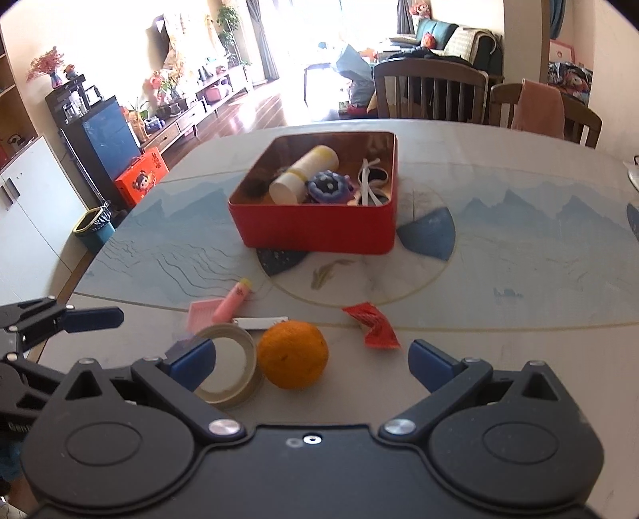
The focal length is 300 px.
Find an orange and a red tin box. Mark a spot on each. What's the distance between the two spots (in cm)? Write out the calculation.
Orange: pixel (291, 350), depth ≈ 19.8 cm
Red tin box: pixel (327, 228), depth ≈ 29.7 cm
Offset across the image ≈ 10.2 cm
Depth offset = 29.7 − 19.8 = 9.9 cm
Distance = √(offset across the image² + depth offset²) = √(10.2² + 9.9²) = 14.2 cm
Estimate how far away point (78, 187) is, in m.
1.57
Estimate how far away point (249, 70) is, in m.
3.62
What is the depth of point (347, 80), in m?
2.28
